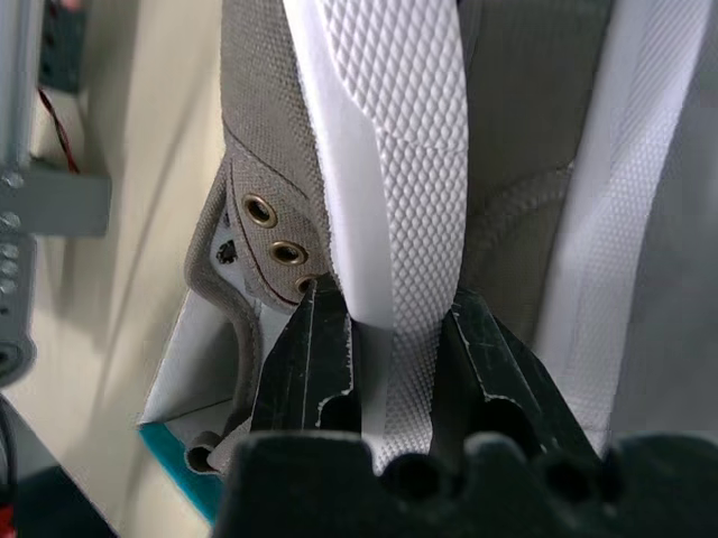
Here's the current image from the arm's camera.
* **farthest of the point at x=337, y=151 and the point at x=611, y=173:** The point at x=611, y=173
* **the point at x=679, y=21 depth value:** 9.6 cm
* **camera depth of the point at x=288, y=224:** 10.0 cm
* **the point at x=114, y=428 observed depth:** 29.5 cm
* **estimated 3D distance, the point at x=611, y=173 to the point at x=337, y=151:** 7.0 cm
